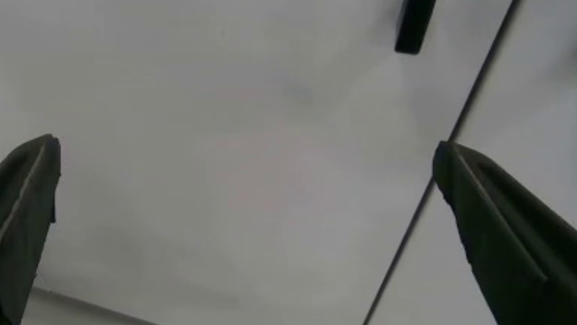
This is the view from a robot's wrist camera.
Tell me the distance from the viewpoint to the spot at pixel (340, 17).
Depth: 24.7 cm.
Tell me the distance from the viewpoint to the spot at pixel (526, 14).
Depth: 22.9 cm.
Tell me the distance from the viewpoint to the spot at pixel (302, 73).
Depth: 27.5 cm.
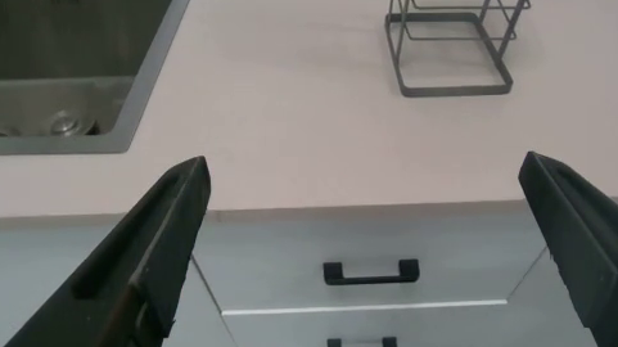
Tell me the distance from the viewpoint to the spot at pixel (289, 212).
Depth: 32.6 cm.
Tell me the distance from the viewpoint to the spot at pixel (252, 262).
Depth: 40.9 cm.
Tell me the distance from the viewpoint to the spot at pixel (371, 103).
Depth: 40.1 cm.
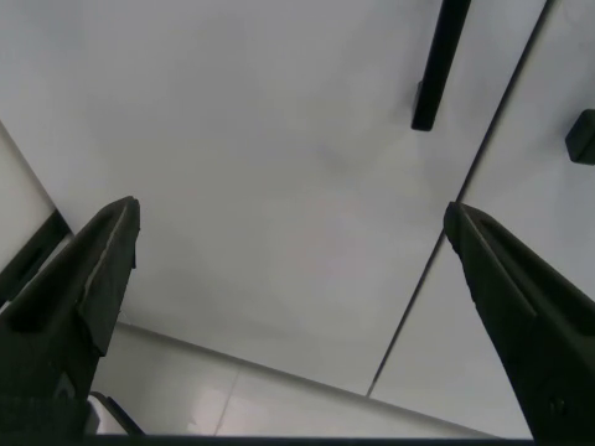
Tell me the distance from the viewpoint to the spot at pixel (543, 169).
Depth: 24.6 cm.
Tell me the distance from the viewpoint to the spot at pixel (538, 45).
Depth: 20.2 cm.
Tell me the distance from the viewpoint to the spot at pixel (417, 252).
Depth: 32.2 cm.
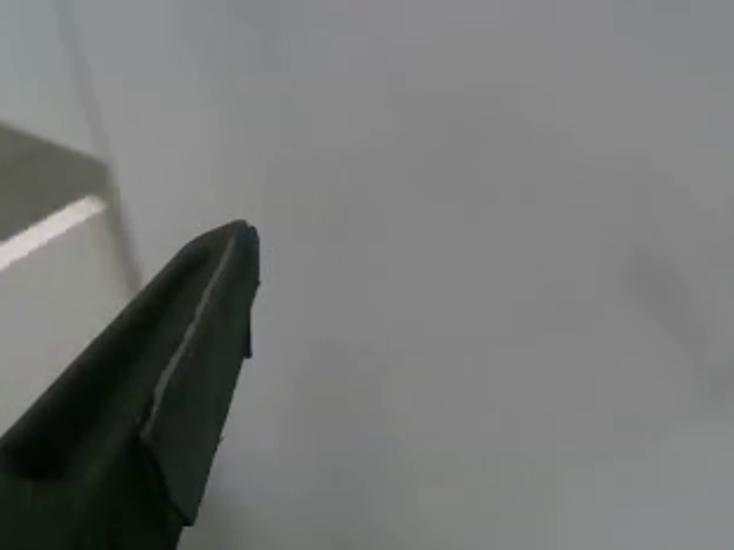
Tell me the distance from the viewpoint to the spot at pixel (369, 152).
Depth: 33.1 cm.
Tell me the distance from the viewpoint to the spot at pixel (699, 397).
Depth: 28.8 cm.
Tell me the distance from the viewpoint to the spot at pixel (671, 121).
Depth: 24.5 cm.
